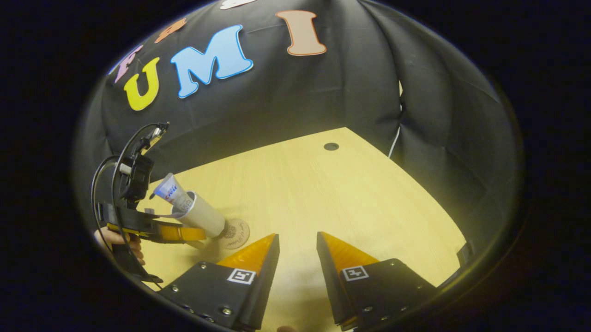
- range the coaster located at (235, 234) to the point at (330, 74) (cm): 65.8
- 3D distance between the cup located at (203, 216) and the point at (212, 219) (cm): 2.7
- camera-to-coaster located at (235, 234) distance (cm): 28.3
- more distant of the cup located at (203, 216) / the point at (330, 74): point at (330, 74)
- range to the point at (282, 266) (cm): 21.5
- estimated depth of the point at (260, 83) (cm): 44.3
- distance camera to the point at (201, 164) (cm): 60.9
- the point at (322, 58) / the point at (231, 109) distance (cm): 41.2
